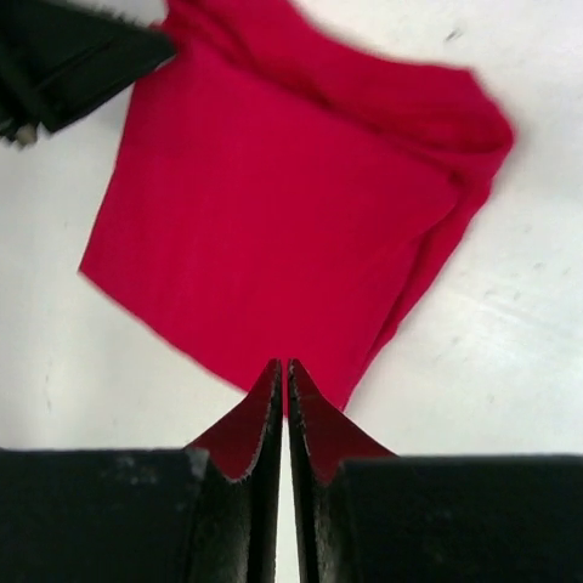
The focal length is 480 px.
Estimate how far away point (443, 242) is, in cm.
25.4
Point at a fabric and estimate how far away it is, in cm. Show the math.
Position in the image: (300, 179)
Endpoints: (219, 375), (350, 49)
Apparent size = sqrt((350 - 219)^2 + (375 - 49)^2) = 351 px
Physical size ≈ 21.7 cm
Distance from the camera = focal length * physical size / apparent size = 480 * 21.7 / 351 = 29.7 cm
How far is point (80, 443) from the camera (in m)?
0.50
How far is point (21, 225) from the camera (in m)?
0.43
